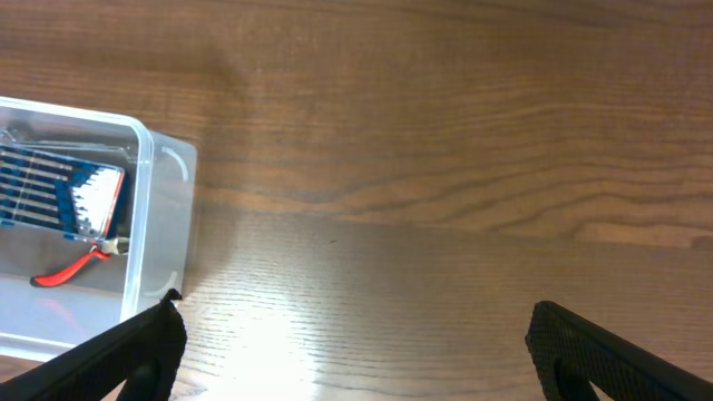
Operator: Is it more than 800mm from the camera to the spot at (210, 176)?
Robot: No.
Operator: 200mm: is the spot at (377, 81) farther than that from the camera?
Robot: Yes.
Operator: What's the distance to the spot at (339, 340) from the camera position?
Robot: 347mm.
